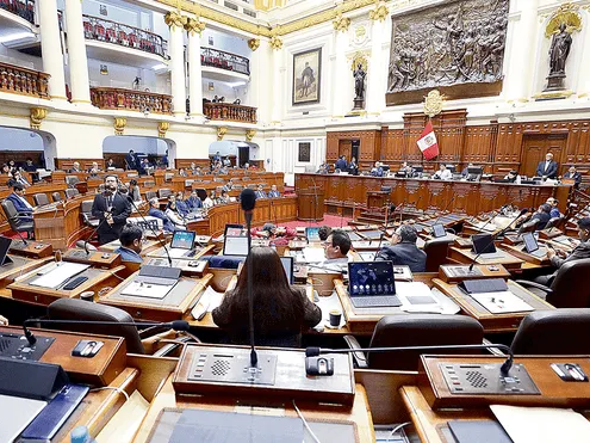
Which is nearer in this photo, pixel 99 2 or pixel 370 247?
pixel 370 247

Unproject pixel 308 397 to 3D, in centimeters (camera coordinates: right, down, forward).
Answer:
(4, 56, 110)

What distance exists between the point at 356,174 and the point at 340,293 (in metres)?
9.40

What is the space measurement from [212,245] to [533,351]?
10.5 ft

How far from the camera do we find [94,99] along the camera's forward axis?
11710 mm

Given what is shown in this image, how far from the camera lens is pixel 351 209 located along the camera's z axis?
36.6 feet

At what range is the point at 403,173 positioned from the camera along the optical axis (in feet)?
34.9

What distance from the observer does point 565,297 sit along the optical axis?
9.96 feet

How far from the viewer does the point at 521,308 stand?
7.89ft

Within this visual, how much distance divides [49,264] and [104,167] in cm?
1011

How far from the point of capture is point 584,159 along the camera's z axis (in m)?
9.44

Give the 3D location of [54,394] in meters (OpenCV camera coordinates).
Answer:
(-0.79, 0.57, 1.09)

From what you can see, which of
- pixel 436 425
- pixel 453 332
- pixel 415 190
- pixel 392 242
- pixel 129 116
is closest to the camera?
pixel 436 425

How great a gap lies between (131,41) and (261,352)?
49.9 ft

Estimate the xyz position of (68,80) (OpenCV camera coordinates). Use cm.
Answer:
(-909, -563, 1338)

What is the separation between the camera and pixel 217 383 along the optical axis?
111cm

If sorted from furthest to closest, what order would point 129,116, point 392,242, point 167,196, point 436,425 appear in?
point 129,116
point 167,196
point 392,242
point 436,425

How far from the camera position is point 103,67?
47.9 feet

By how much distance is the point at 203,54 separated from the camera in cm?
1615

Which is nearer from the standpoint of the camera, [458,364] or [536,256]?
[458,364]

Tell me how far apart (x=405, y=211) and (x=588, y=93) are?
17.8 feet

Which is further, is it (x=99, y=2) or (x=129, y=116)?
(x=99, y=2)

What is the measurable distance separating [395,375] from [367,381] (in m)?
0.10
